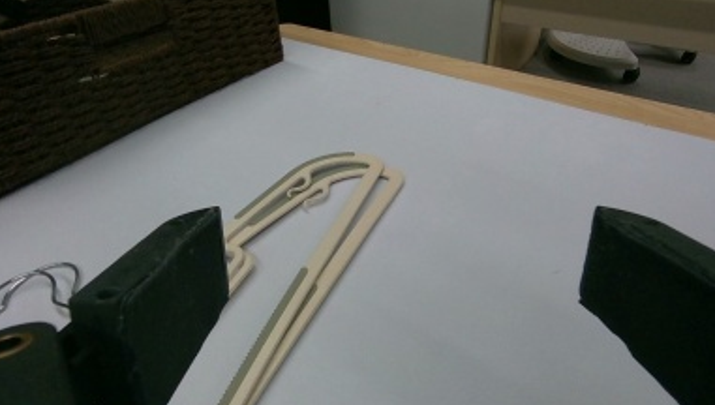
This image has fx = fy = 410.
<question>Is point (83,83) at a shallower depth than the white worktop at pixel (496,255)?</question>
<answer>nope</answer>
